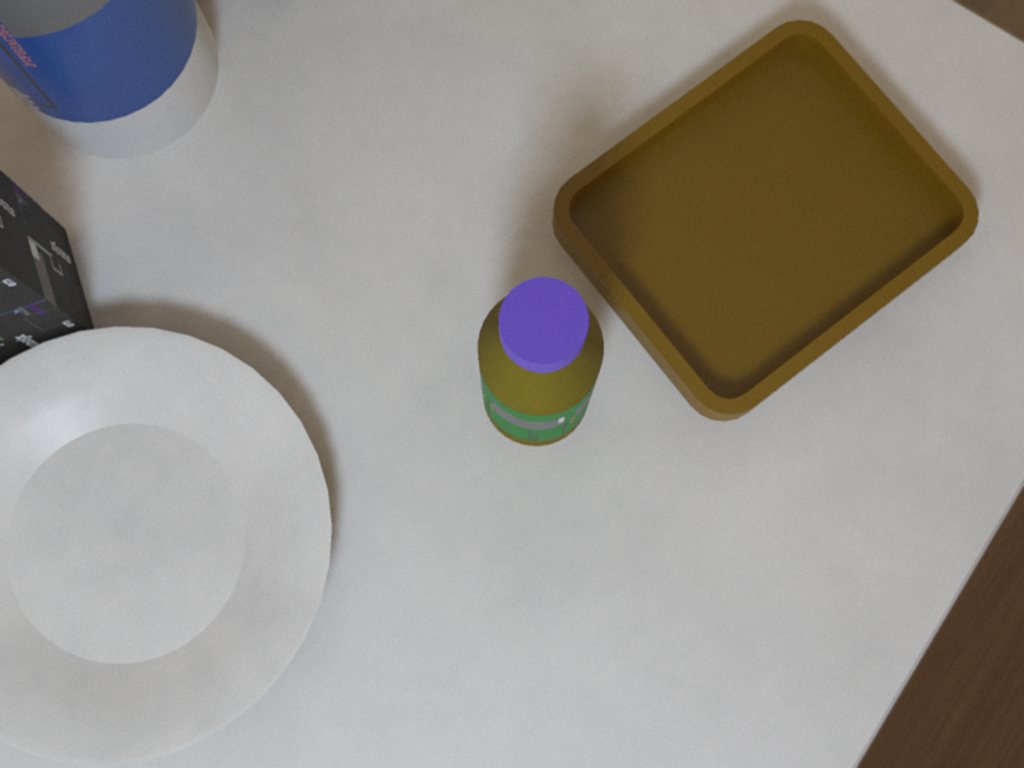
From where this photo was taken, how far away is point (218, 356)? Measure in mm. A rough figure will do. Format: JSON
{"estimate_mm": 515}
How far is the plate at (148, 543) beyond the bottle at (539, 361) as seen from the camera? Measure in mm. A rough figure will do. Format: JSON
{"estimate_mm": 111}
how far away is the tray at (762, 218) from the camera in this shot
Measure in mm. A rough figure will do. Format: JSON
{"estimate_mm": 546}
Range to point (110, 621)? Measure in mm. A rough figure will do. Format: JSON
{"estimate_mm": 509}
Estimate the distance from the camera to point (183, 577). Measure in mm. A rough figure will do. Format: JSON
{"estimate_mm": 513}
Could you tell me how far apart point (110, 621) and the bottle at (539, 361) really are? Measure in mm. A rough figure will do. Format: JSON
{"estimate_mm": 231}
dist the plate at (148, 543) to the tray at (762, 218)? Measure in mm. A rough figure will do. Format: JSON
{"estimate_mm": 302}
